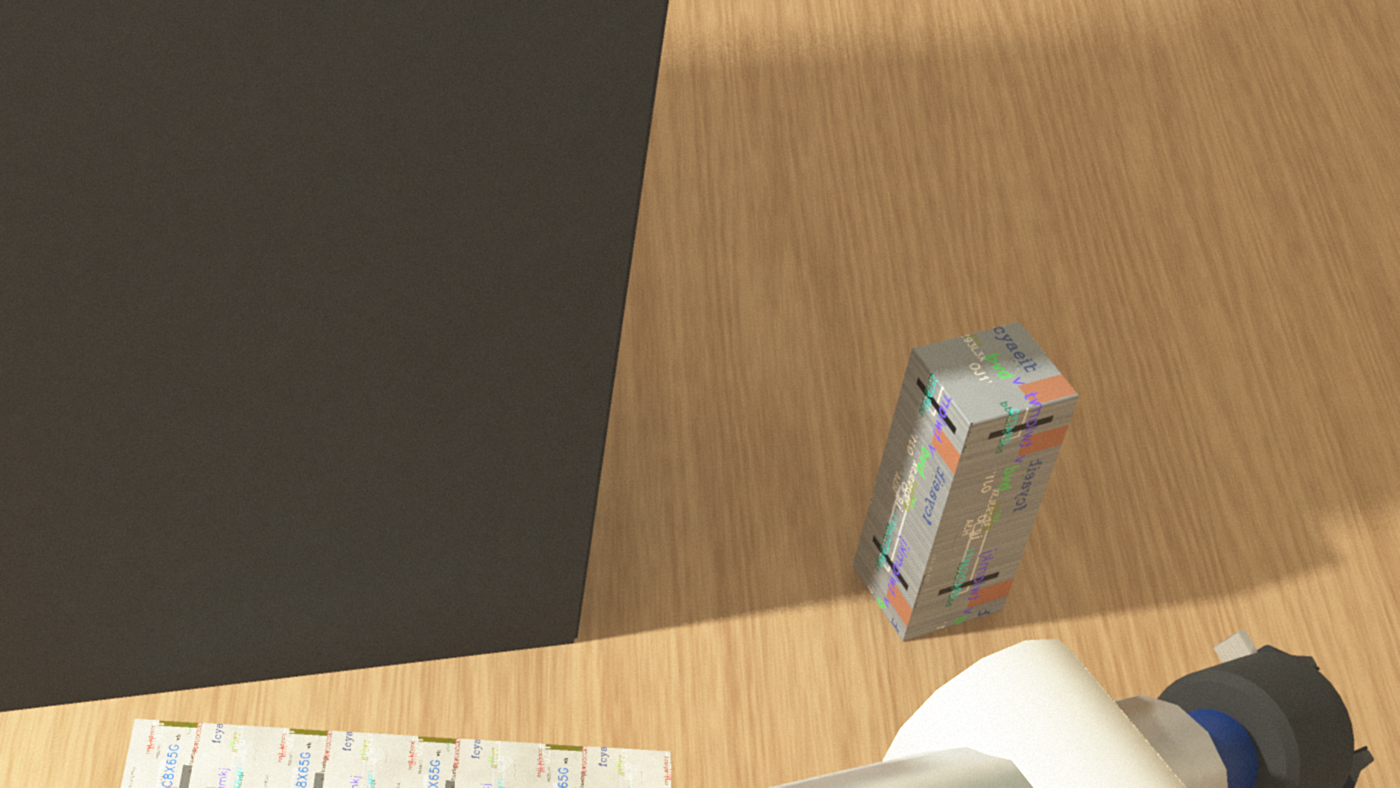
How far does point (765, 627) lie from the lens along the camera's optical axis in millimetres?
1299

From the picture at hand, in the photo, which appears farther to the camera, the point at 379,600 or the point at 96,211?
the point at 379,600

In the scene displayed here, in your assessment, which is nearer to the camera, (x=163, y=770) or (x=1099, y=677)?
(x=163, y=770)

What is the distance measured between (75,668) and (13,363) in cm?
23.2

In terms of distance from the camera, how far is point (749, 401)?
143.5 centimetres

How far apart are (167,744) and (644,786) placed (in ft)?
0.860

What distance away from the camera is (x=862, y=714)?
1262 millimetres

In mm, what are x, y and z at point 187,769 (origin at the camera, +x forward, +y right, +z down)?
(1175, -278, 203)

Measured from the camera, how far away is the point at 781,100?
167.6cm

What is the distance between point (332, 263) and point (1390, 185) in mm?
994

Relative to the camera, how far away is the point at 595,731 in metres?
1.229

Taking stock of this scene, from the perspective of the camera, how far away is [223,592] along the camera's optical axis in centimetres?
116.2

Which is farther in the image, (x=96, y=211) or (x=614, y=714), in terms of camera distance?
(x=614, y=714)

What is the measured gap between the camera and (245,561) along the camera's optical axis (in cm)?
114.9

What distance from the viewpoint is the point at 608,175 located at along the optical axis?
40.19 inches

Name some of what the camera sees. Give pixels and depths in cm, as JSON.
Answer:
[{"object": "box", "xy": [962, 478], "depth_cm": 120.9}]

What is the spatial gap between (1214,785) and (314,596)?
1.755ft

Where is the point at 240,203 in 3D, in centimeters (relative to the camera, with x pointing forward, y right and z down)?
(97.8, -20.7, -8.6)
